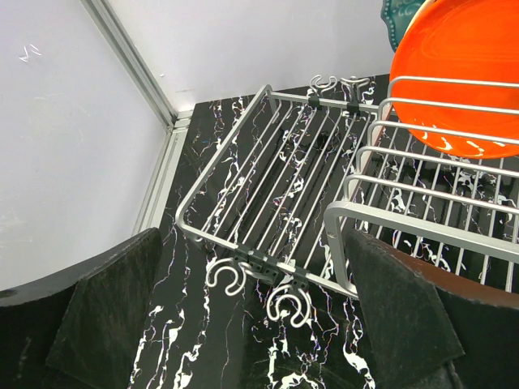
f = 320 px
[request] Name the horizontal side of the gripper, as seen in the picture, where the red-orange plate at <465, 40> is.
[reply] right
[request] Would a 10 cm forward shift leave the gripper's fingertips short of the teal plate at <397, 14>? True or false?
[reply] True.
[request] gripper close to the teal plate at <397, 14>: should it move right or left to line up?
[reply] right
